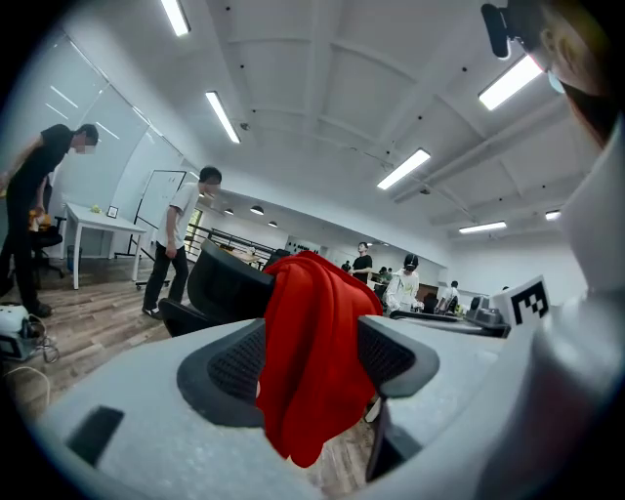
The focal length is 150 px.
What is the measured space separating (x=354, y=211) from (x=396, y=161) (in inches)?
67.00

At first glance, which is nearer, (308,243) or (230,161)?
(230,161)

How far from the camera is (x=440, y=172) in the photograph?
2290 millimetres

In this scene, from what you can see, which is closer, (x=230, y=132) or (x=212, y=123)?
(x=230, y=132)

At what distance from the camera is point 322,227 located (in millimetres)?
5511

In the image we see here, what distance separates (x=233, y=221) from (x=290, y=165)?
371.4 centimetres

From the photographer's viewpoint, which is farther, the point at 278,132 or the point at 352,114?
the point at 278,132

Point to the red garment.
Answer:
(312, 372)

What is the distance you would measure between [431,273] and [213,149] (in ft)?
27.624

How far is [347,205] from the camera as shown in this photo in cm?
400.5

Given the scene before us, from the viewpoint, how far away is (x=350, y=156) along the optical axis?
10.986 feet

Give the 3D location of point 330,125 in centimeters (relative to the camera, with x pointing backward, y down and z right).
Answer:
(-260.2, -259.2, 38.2)

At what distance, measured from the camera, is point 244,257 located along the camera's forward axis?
2690 mm

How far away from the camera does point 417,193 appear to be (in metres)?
3.252

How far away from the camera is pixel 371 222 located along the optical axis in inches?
160.06

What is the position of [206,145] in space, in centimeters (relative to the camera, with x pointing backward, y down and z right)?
(-301.5, -274.8, -287.0)

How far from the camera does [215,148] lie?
3.400 meters

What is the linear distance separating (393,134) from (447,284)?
524.4 cm
